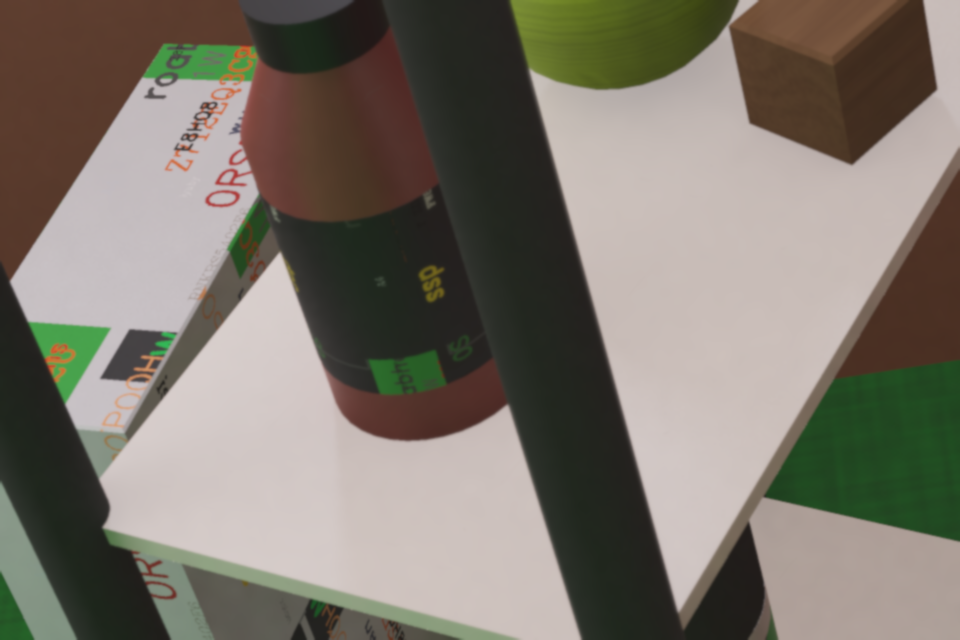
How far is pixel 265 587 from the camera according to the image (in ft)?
2.71

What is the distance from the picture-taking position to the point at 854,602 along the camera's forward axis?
0.93 metres

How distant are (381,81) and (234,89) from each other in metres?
0.26

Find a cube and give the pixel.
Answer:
(833,70)

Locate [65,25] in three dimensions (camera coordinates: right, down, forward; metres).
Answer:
(-0.196, -0.139, 1.351)

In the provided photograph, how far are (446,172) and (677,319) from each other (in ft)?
0.60

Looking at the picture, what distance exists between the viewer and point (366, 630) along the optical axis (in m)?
0.89

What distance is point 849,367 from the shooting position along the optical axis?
4.875 ft

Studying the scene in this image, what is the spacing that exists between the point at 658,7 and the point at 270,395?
13.3 centimetres

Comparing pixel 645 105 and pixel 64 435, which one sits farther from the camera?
pixel 645 105

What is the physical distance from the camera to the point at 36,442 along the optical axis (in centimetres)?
63.1

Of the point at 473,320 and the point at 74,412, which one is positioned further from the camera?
the point at 74,412

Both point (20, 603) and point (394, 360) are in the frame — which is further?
point (20, 603)

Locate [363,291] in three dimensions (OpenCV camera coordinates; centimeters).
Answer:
(-2.5, -0.6, 62.2)

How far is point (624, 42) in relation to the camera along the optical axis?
696mm

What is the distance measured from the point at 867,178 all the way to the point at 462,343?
114 mm

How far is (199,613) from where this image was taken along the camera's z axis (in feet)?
2.60

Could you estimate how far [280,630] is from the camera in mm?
837
